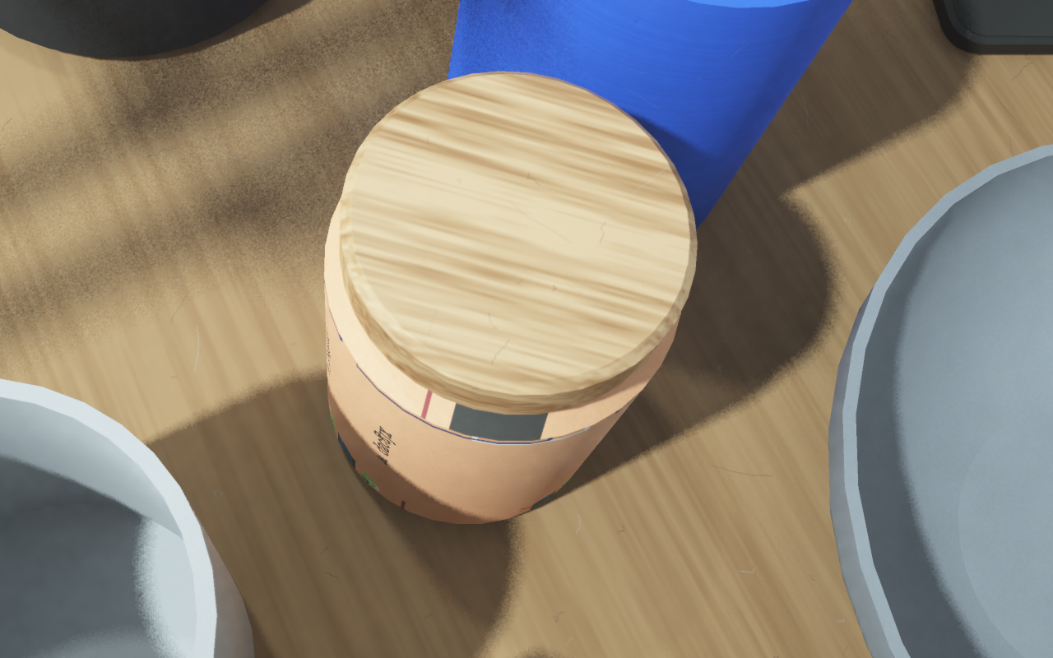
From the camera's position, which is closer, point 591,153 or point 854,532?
point 591,153

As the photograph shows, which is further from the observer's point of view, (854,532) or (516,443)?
(854,532)

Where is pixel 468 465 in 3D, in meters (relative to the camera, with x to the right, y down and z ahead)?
(-0.011, 0.027, 0.210)

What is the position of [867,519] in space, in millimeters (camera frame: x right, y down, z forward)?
(84, 47, 264)

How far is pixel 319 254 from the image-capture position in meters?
0.287

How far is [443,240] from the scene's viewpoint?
0.183 meters

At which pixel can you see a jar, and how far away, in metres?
(498,290), 0.182 metres

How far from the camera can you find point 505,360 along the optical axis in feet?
0.581

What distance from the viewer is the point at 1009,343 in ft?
0.985

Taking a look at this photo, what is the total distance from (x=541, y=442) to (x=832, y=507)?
77 mm

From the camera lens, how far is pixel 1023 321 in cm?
30.0

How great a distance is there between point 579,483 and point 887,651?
0.088m

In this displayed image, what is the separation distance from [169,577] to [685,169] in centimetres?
15.3

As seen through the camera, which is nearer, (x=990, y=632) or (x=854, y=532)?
(x=854, y=532)

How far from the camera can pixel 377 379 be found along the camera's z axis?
19.3 centimetres

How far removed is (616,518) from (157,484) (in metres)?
0.131

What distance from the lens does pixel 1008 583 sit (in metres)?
0.279

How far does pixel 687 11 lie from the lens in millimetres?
198
